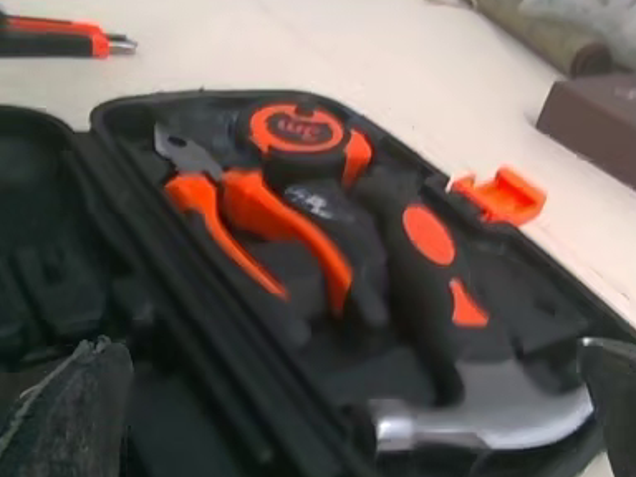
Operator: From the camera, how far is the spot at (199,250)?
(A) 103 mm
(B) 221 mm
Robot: B
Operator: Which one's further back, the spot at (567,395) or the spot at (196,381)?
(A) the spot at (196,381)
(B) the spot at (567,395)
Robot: B
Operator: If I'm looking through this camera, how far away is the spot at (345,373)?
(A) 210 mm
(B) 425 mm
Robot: A
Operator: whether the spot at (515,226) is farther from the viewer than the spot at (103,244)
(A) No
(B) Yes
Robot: B
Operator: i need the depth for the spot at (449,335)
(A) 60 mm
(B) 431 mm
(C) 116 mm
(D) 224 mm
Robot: D
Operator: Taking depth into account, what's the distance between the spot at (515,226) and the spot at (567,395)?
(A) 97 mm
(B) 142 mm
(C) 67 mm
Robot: A
